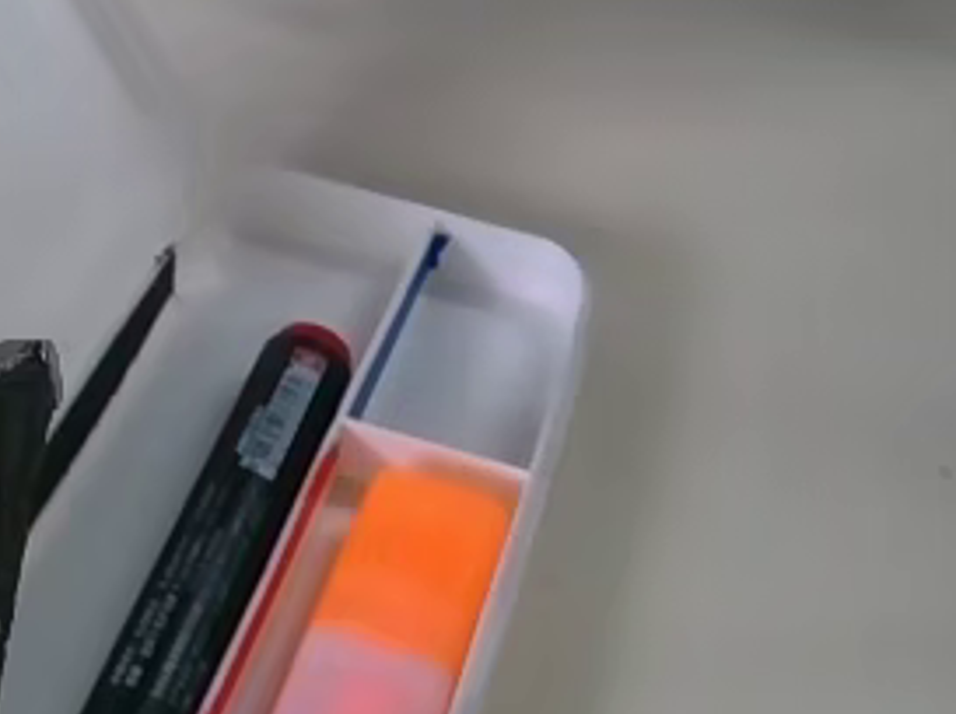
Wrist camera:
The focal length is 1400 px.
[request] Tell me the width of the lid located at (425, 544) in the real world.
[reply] The lid located at (425, 544): about 2.6 centimetres.
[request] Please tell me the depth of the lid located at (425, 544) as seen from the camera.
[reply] Its depth is about 24.0 centimetres.
